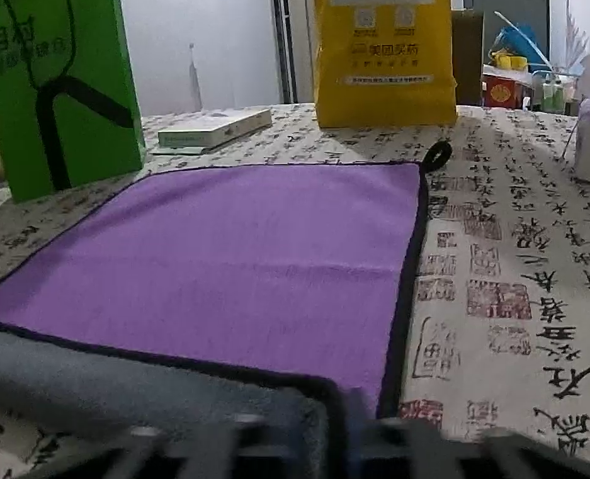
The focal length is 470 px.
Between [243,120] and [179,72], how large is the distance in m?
2.630

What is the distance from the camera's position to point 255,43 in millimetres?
3181

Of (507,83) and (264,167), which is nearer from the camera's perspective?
(264,167)

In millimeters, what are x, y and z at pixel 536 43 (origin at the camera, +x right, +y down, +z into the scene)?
(1449, -1253, 2434)

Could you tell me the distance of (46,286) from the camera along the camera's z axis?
0.949ft

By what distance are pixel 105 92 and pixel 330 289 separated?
15.18 inches

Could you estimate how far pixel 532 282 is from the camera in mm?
238

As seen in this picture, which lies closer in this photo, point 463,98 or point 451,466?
point 451,466

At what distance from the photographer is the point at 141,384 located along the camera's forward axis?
0.536 ft

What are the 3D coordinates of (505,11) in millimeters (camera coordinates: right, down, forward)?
(1309, -1499, 2530)

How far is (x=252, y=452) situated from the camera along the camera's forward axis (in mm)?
82

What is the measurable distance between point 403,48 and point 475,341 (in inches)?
16.68

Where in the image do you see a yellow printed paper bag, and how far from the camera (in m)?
[386,9], 0.492 m

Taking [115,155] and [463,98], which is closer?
[115,155]

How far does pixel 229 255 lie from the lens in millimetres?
295

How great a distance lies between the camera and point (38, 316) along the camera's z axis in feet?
0.842

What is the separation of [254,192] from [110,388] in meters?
0.249

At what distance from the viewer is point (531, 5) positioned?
2.438 meters
